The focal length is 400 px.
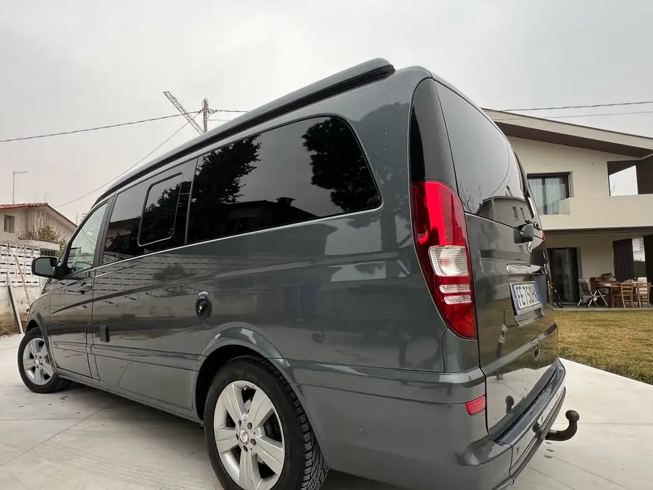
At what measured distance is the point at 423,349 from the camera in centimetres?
134

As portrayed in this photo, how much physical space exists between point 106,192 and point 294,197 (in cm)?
216

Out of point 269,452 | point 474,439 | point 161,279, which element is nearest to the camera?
point 474,439

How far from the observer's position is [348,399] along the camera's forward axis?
1.47 m

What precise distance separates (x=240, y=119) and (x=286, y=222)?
30.3 inches

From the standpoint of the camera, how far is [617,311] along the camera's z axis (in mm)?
12095

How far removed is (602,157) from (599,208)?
2462 mm

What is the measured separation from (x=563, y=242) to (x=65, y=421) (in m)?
16.1

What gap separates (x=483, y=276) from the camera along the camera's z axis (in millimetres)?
1499

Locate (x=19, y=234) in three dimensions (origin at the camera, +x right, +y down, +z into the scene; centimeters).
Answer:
(-1793, -61, 2171)

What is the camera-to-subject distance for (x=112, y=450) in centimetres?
243

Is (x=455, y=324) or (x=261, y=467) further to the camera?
(x=261, y=467)

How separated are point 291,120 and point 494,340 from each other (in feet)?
4.11

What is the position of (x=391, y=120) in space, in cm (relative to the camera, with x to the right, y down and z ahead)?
(23, -45, 152)

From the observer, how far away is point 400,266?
1391 mm

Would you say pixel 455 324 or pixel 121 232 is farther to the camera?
pixel 121 232

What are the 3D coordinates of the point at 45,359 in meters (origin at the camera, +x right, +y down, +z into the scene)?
(-2.76, 1.13, 3.63)

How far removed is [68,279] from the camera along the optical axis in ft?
10.5

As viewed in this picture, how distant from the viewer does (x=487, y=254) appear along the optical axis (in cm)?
157

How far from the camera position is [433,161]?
1465mm

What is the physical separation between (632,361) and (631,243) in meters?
12.2

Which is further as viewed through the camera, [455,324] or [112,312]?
[112,312]

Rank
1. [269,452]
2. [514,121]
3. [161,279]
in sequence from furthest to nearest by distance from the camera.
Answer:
[514,121] > [161,279] > [269,452]
